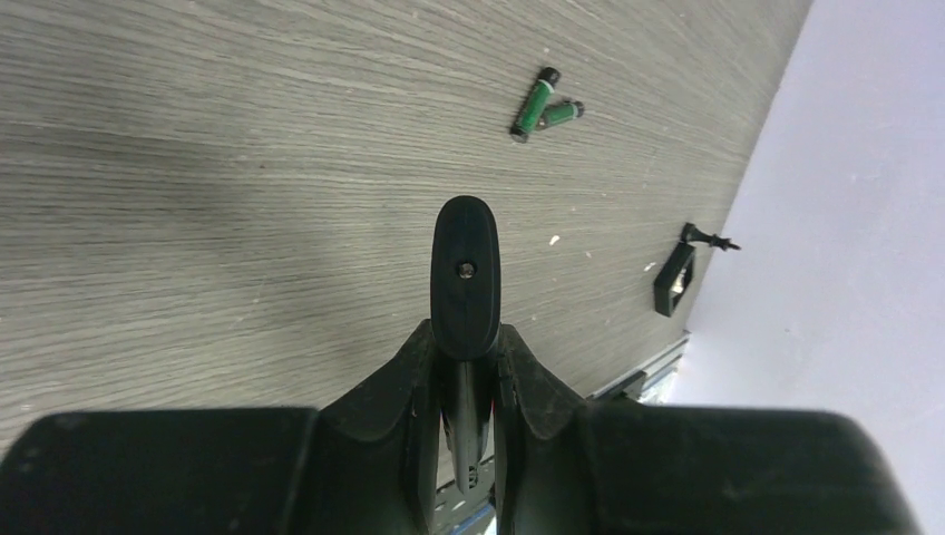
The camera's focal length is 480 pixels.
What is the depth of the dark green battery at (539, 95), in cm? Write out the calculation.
True size ≈ 4.4 cm
Edge pixels: (516, 140), (553, 69)
Size in pixels = sqrt((553 - 516)^2 + (140 - 69)^2) = 80 px
Depth = focal length * true size / size in pixels = 480 * 4.4 / 80 = 26.4 cm
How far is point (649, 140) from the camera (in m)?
0.41
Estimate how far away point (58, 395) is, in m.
0.15
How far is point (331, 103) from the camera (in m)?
0.18
